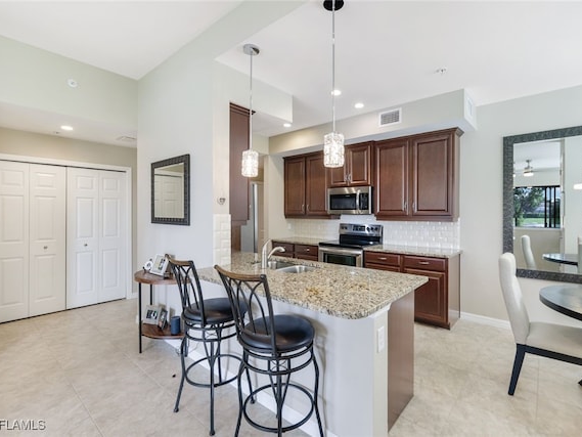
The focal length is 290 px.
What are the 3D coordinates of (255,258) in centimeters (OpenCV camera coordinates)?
(-37, 42, 310)

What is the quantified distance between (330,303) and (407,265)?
8.14ft

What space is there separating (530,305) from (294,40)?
3.90 metres

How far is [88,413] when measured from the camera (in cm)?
216

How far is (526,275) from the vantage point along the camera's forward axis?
134 inches

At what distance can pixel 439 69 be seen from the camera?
2.79 m

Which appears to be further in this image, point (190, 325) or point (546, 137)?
point (546, 137)

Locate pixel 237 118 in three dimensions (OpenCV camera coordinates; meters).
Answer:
(-0.54, -1.02, 3.01)

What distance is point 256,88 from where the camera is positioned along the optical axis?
3.06 m

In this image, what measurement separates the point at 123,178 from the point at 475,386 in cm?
538

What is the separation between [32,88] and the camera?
10.1 ft

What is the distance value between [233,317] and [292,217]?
3552 mm

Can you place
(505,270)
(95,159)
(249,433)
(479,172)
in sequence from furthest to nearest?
1. (95,159)
2. (479,172)
3. (505,270)
4. (249,433)

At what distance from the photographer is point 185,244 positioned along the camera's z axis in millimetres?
3050

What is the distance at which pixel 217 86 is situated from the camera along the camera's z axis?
275 centimetres

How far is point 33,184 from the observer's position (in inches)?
163

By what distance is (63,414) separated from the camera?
85.0 inches

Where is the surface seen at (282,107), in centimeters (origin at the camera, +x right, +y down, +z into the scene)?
(-9, -126, 336)

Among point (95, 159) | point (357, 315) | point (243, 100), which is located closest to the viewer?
point (357, 315)

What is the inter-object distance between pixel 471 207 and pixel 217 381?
3.58 meters

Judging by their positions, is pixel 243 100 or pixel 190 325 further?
pixel 243 100

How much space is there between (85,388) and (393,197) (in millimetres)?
3895

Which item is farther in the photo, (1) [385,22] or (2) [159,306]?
(2) [159,306]
